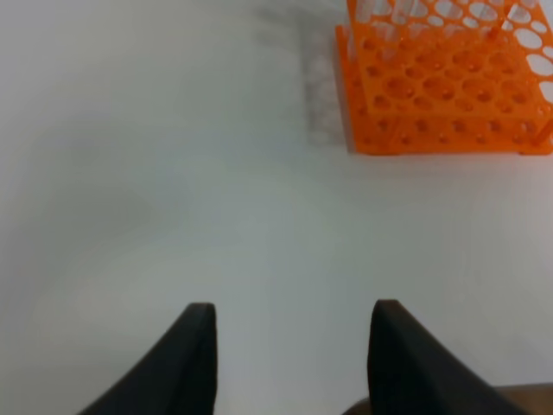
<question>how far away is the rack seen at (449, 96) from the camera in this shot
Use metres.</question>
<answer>0.475 metres</answer>
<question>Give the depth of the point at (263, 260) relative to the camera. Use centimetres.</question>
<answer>41.1 centimetres</answer>
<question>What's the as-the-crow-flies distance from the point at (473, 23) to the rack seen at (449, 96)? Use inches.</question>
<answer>5.3 inches</answer>
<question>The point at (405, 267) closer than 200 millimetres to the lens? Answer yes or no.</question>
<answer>no</answer>
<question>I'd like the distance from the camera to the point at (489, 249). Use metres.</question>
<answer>0.441 metres</answer>
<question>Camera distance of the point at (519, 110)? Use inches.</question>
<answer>18.9 inches</answer>
